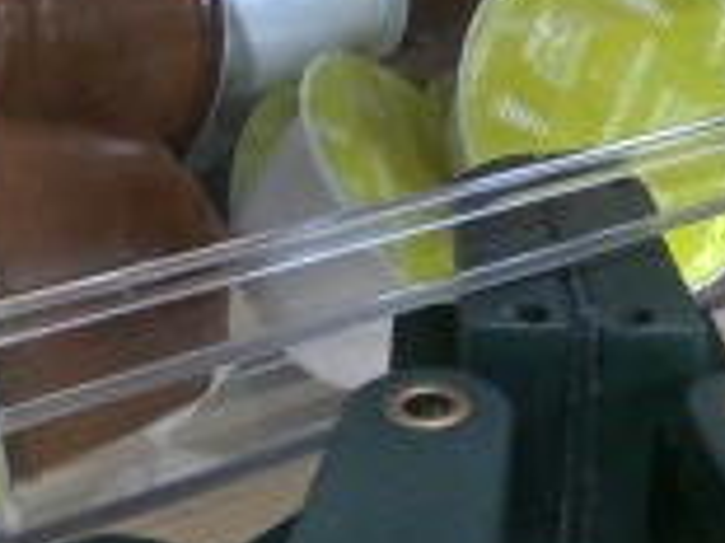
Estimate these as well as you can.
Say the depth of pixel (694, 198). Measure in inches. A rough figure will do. 5
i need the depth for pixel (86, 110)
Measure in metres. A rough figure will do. 0.15
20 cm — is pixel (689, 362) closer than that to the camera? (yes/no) yes
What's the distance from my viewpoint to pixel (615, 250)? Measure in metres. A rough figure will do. 0.10
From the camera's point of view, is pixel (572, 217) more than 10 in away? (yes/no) no
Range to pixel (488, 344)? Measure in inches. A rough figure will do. 3
